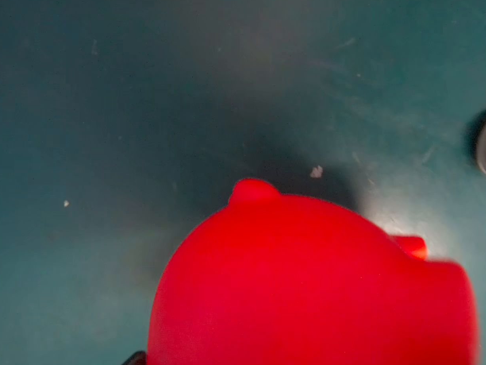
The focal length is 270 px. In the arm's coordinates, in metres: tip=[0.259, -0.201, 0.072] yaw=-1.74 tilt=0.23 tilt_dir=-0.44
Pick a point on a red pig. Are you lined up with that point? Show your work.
Red pig: at (304, 299)
Where the gripper would land: (271, 256)
Error right in the picture ≈ 0.007 m
Error up in the picture ≈ 0.026 m, after correcting for the viewing angle (in raw pixels, the point is below the landing spot)
Picture right, in the arm's axes = (cos(yaw), sin(yaw)) = (cos(-1.74), sin(-1.74)) = (-0.168, -0.986)
Picture up, in the arm's axes = (-sin(yaw), cos(yaw)) = (0.986, -0.168)
Move = error right × picture right + error up × picture up = 0.007 × (-0.168, -0.986) + 0.026 × (0.986, -0.168) = (0.024, -0.011) m
Goal = tip + move = (0.259, -0.201) + (0.024, -0.011) = (0.283, -0.212) m
Distance to move = √(0.024² + (-0.011)²) = 0.026 m
Lined up (within 0.02 m)? 0.026 ≥ 0.02, so no
